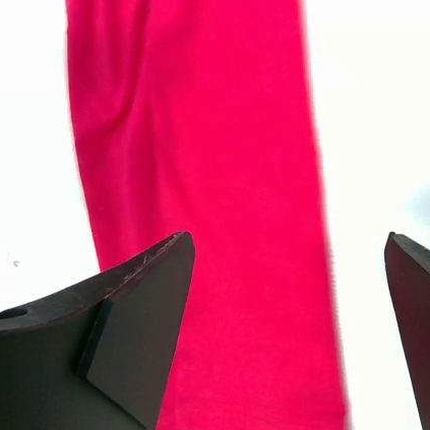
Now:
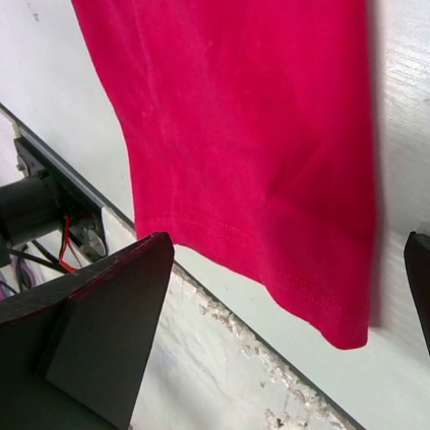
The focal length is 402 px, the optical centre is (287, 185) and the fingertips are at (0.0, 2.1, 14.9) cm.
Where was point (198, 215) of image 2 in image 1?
[201, 403]
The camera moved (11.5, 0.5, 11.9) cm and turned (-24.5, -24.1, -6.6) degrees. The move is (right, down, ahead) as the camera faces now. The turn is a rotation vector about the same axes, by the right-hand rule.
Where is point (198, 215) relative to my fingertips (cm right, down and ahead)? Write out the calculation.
Match in image 1: (201, 403)
Lens distortion: small
Without the rotation = (201, 403) rotated by (24.5, 24.1, 6.6) degrees = (362, 210)
Disparity in x = 362 - 198 = 164 px
Pixels from centre = 362 - 287 = 75 px
Depth = (focal length * move right - pixels from centre * move ahead) / disparity = (402 * 11.5 - 75 * 11.9) / 164 = (4623 - 892.5) / 164 = 3730.5 / 164 = 22.7 cm
Right of the camera = (x - centre x) * depth / focal length = (198 - 287) * 22.7 / 402 = -5.0 cm
Down from the camera = (y - centre y) * depth / focal length = (215 - 185) * 22.7 / 402 = 1.7 cm
Offset = (right, down, depth) - fingertips = (-5.0, 1.7, 22.7) - (0.0, 2.1, 14.9) = (-5.0, -0.4, 7.8) cm
Between the fingers? no
